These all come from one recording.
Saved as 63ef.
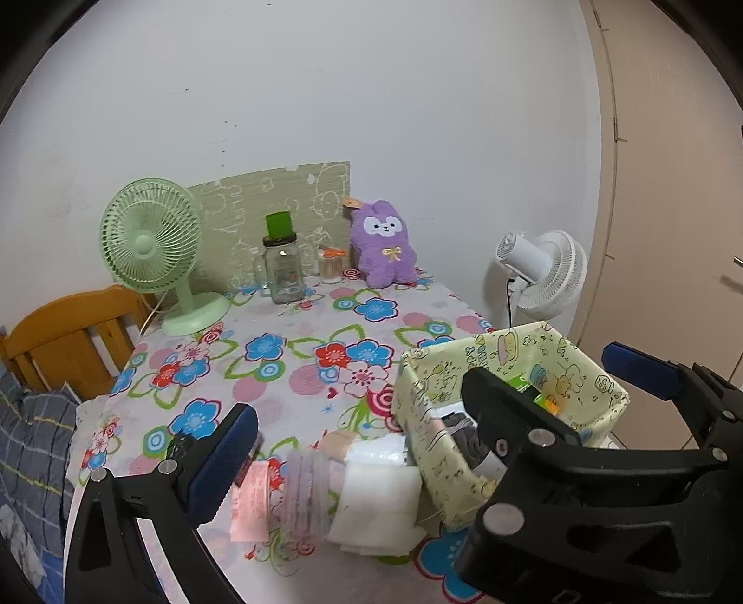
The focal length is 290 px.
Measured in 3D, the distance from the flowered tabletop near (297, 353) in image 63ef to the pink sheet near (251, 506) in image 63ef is 256 millimeters.
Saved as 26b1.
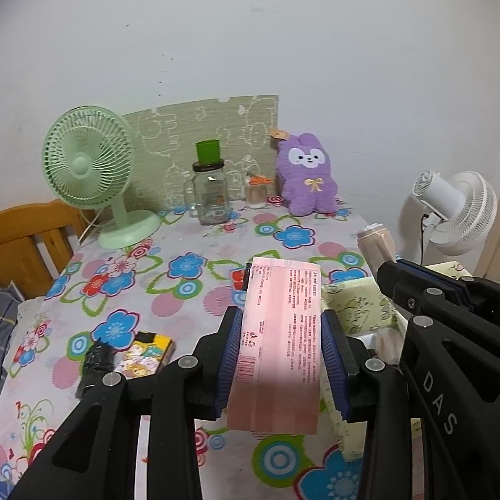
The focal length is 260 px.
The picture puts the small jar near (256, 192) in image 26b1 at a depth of 626 millimeters.
